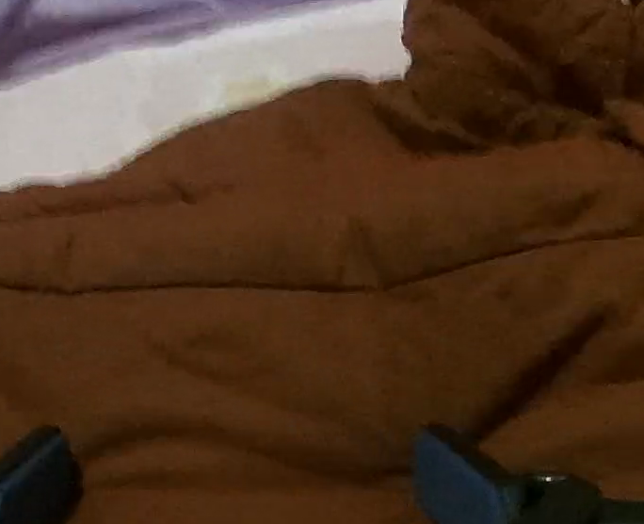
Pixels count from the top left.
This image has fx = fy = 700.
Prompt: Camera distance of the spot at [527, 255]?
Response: About 16.7 cm.

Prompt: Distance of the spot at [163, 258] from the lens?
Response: I'd say 17.1 cm.

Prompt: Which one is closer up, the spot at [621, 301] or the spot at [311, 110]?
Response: the spot at [621, 301]

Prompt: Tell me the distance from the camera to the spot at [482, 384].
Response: The camera is 15.2 cm from the spot at [482, 384].

